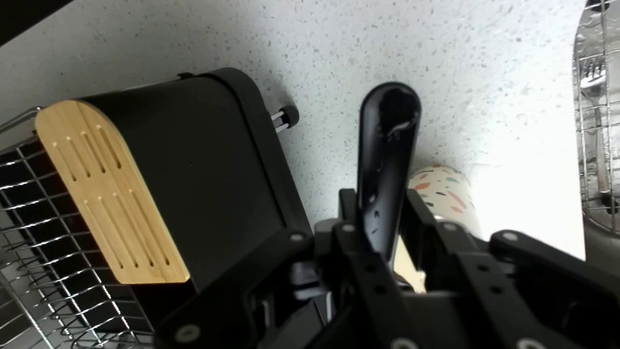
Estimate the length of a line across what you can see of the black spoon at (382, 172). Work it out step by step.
Physical size ≈ 1.9 cm
Opposite edges: (358, 167), (407, 177)
Apparent size = sqrt((407 - 358)^2 + (177 - 167)^2) = 50 px
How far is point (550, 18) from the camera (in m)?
0.241
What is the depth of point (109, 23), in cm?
38.8
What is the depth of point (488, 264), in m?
0.099
